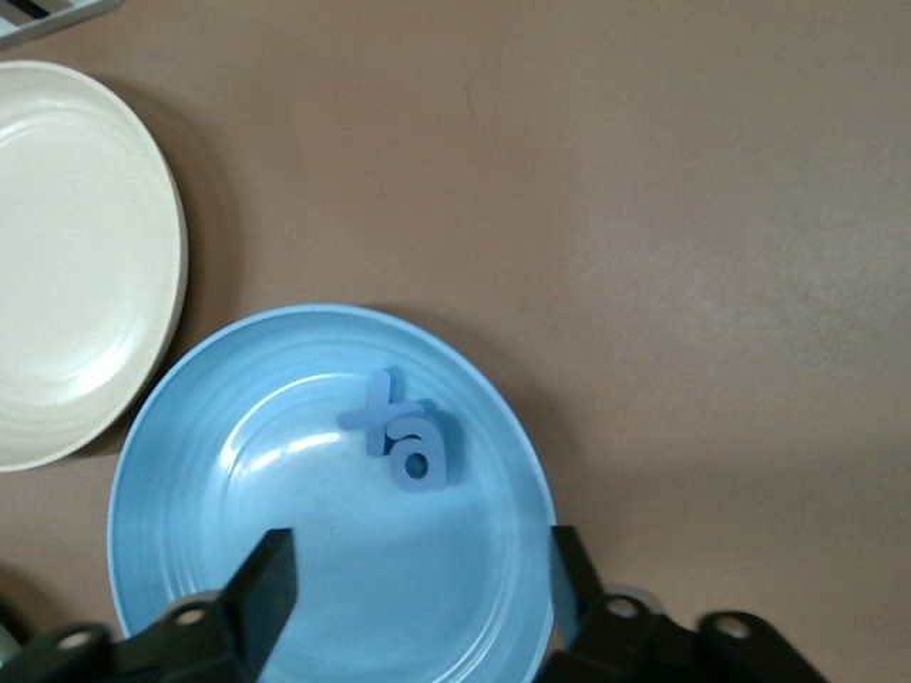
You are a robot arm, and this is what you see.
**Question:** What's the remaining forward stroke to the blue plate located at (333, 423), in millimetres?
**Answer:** 86 millimetres

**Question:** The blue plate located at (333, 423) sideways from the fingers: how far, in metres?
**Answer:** 0.044 metres left

